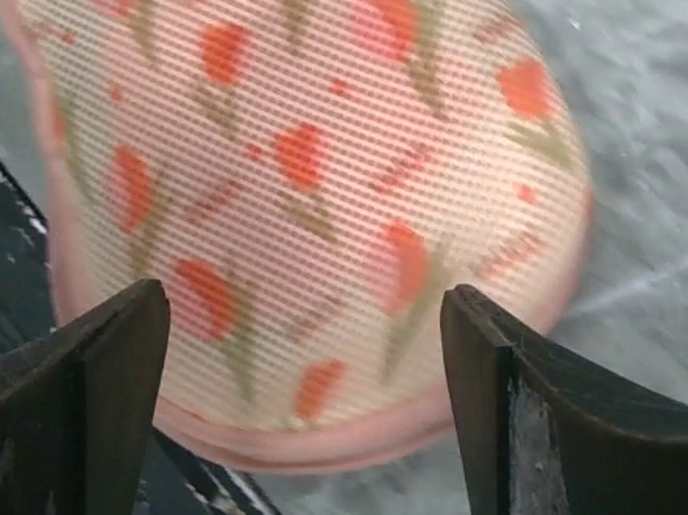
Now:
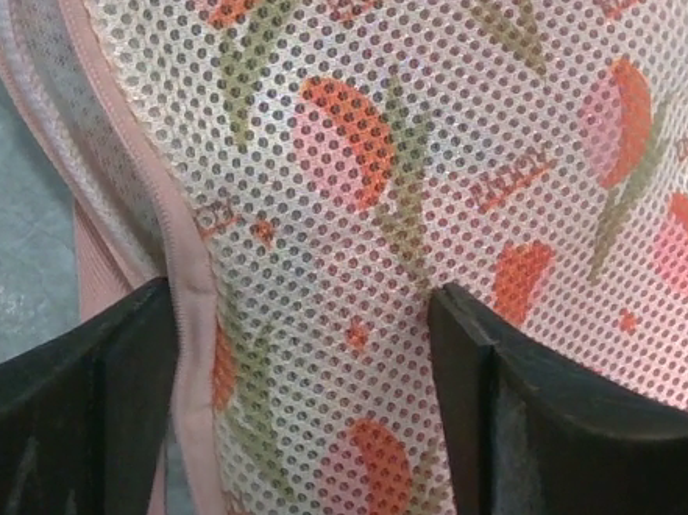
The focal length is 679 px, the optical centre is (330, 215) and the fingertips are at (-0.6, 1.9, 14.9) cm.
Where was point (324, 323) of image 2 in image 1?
[100, 89]
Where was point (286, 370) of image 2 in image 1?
[84, 119]
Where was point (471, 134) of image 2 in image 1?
out of view
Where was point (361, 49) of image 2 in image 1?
out of view
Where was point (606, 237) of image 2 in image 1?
[298, 19]
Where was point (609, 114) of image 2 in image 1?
out of view
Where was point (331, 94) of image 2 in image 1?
out of view
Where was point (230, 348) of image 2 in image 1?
[58, 112]
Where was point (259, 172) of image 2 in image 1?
[67, 6]
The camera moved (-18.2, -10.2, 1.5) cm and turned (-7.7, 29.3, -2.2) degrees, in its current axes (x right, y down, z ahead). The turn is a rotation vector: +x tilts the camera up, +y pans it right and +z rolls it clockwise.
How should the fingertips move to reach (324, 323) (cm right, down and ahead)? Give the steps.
Match in image 1: (100, 89)
Lens distortion: small
With the camera's turn undone = (100, 89) rotated by (7.7, -29.3, 2.2) degrees = (-442, -109)
Disparity in x = -442 - 324 = -766 px
Pixels from centre = -442 - 330 = -772 px
Depth = (focal length · move right - pixels from centre · move ahead) / disparity = (679 · (-18.2) - (-772) · 1.5) / (-766) = (-12357.8 - (-1158)) / (-766) = -11199.8 / (-766) = 14.6 cm
Right of the camera = (x - centre x) · depth / focal length = (324 - 330) · 14.6 / 679 = -0.1 cm
Down from the camera = (y - centre y) · depth / focal length = (323 - 215) · 14.6 / 679 = 2.3 cm
Offset = (right, down, depth) - fingertips = (-0.1, 2.3, 14.6) - (-0.6, 1.9, 14.9) = (0.5, 0.4, -0.3) cm
Is that point where the fingertips would close? yes
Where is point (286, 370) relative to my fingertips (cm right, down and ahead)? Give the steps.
Match in image 1: (84, 119)
Lens distortion: small
With the camera's turn undone = (84, 119) rotated by (7.7, -29.3, 2.2) degrees = (-473, -68)
Disparity in x = -473 - 286 = -759 px
Pixels from centre = -473 - 330 = -803 px
Depth = (focal length · move right - pixels from centre · move ahead) / disparity = (679 · (-18.2) - (-803) · 1.5) / (-759) = (-12357.8 - (-1204.5)) / (-759) = -11153.3 / (-759) = 14.7 cm
Right of the camera = (x - centre x) · depth / focal length = (286 - 330) · 14.7 / 679 = -1.0 cm
Down from the camera = (y - centre y) · depth / focal length = (370 - 215) · 14.7 / 679 = 3.4 cm
Offset = (right, down, depth) - fingertips = (-1.0, 3.4, 14.7) - (-0.6, 1.9, 14.9) = (-0.4, 1.5, -0.2) cm
Is that point where the fingertips would close? yes
